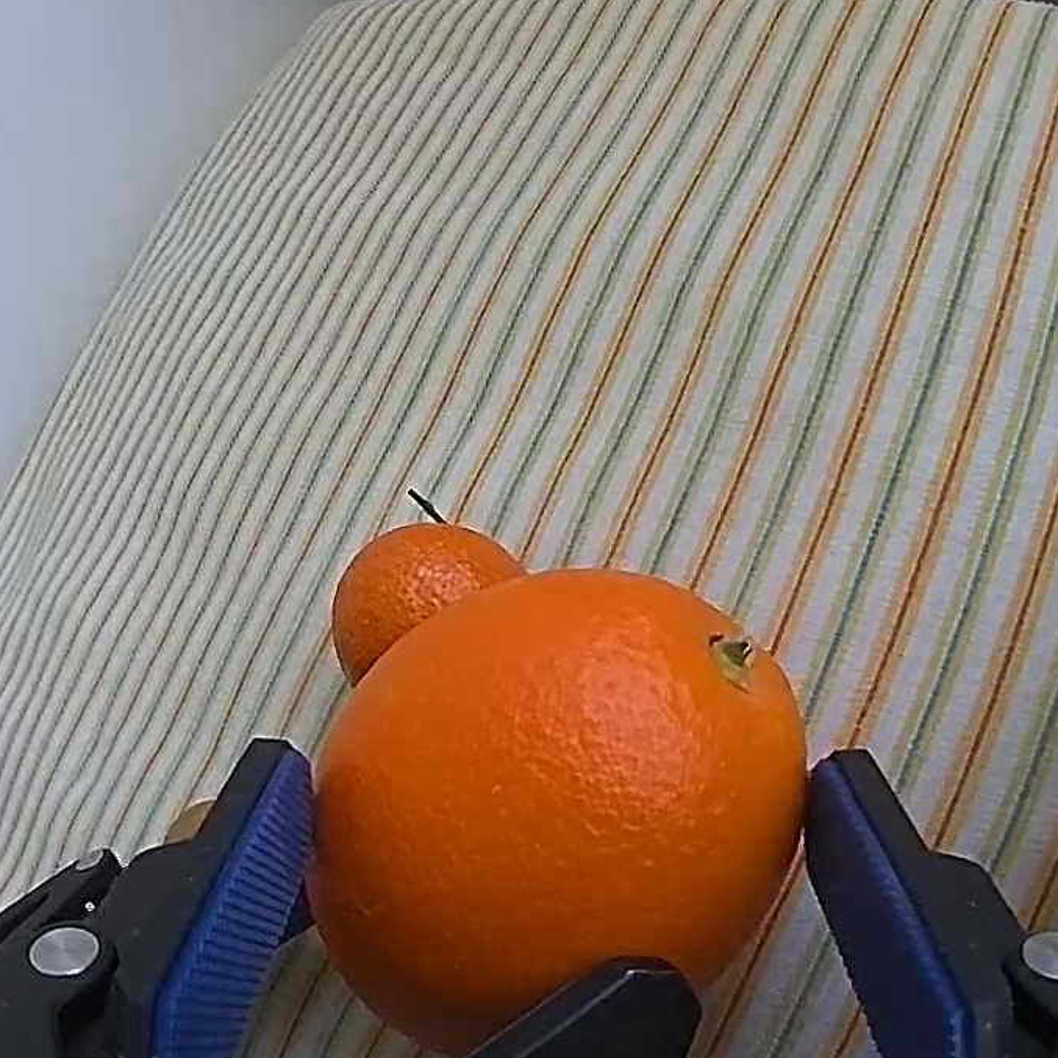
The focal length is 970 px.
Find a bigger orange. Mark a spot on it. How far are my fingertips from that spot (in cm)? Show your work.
Where the fingertips would meet: pixel (556, 782), depth: about 12.9 cm
Bigger orange: pixel (563, 775), depth: about 9.9 cm
Ahead = object depth - fingertip depth = 9.9 - 12.9 = -3.0 cm
Right of the fingertips: about 0.0 cm
Down from the fingertips: about -0.9 cm
Distance = sqrt(ahead^2 + right^2 + down^2) = sqrt((-3.0)^2 + 0.0^2 + (-0.9)^2) = 3.1 cm
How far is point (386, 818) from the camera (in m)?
0.10
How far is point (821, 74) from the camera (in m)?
0.19
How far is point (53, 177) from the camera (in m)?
0.29
